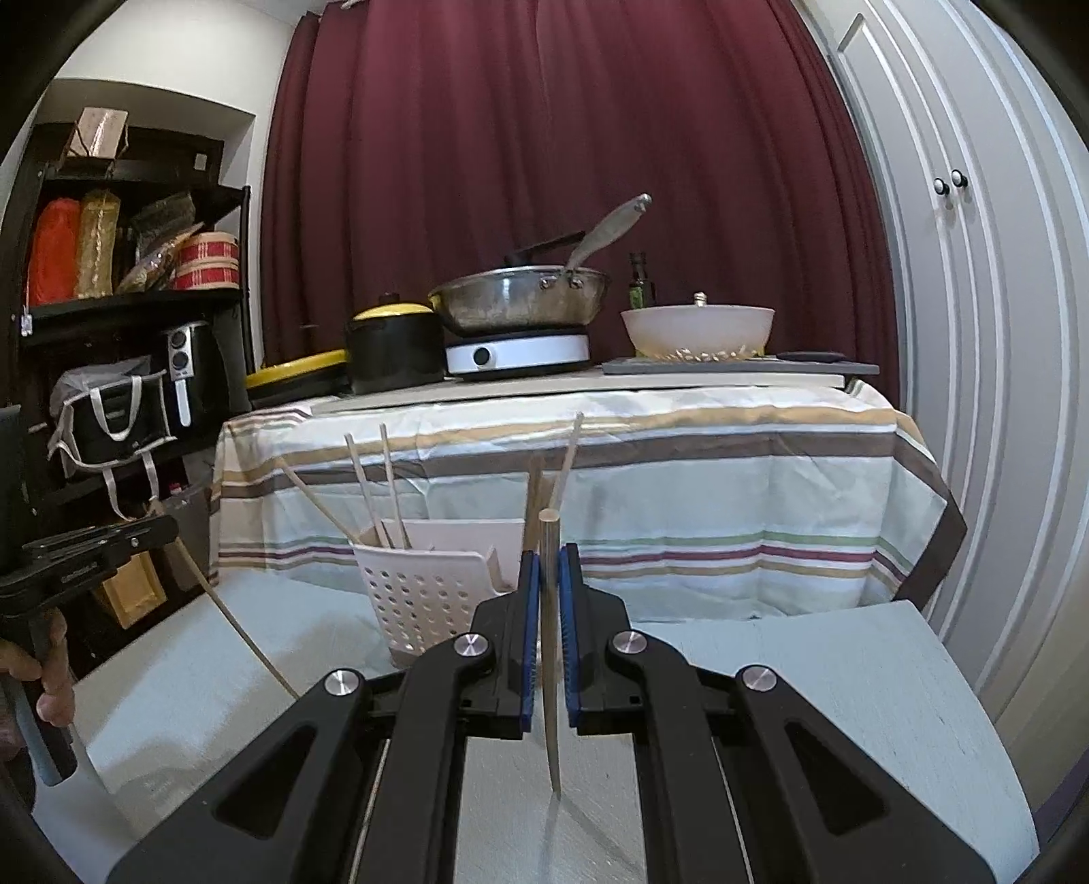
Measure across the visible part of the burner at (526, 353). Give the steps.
Real size ≈ 23.7 cm
Edges: (447, 361), (588, 347)
Size in the image = √((588 - 447)² + (361 - 347)²) = 142 px
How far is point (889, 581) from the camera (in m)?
0.401
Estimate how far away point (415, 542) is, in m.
0.392
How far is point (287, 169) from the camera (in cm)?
90.8
